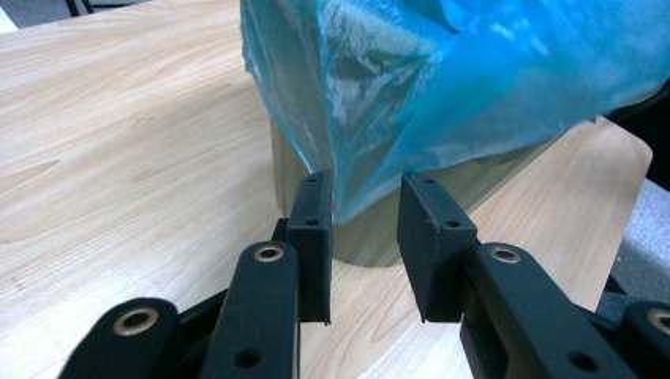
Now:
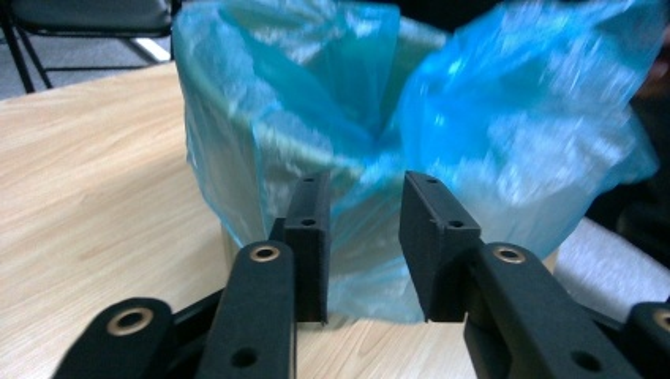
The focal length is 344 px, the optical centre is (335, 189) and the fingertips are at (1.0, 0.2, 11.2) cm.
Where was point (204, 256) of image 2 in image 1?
[254, 185]
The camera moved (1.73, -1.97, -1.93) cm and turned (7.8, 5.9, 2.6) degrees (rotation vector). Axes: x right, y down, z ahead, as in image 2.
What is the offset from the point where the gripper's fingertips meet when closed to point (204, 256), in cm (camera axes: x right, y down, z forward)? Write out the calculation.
Match in image 1: (254, 185)
Lens distortion: small
With the camera's turn undone = (254, 185) rotated by (-7.8, -5.9, -2.6) degrees = (216, 237)
Parallax in y = 237 - 256 = -19 px
Pixels from centre = 237 - 189 = 48 px
Depth = (focal length · move down - pixels from centre · move ahead) / parallax = (344 · (-1.97) - 48 · (-1.93)) / (-19) = (-677.68 - (-92.64)) / (-19) = -585.04 / (-19) = 30.8 cm
Right of the camera = (x - centre x) · depth / focal length = (204 - 335) · 30.8 / 344 = -11.7 cm
Down from the camera = (y - centre y) · depth / focal length = (256 - 189) · 30.8 / 344 = 6.0 cm
From the fingertips = (right, down, depth) - fingertips = (-11.7, 6.0, 30.8) - (1.0, 0.2, 11.2) = (-12.7, 5.8, 19.6) cm
Between the fingers? no
